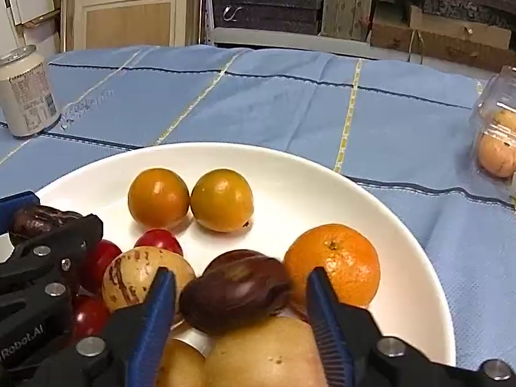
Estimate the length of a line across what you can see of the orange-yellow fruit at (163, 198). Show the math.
Actual size ≈ 3.8 cm
Edges: (128, 198), (189, 198)
Apparent size = 189 - 128 = 61 px
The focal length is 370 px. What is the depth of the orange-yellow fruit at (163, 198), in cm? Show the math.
Distance = focal length × actual size / apparent size = 370 × 3.8 / 61 = 23.0 cm
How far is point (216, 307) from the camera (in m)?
0.123
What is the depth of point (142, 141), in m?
0.331
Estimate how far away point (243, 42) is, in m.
1.261
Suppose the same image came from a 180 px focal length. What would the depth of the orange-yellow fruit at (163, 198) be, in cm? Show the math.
Distance = focal length × actual size / apparent size = 180 × 3.8 / 61 = 11.2 cm
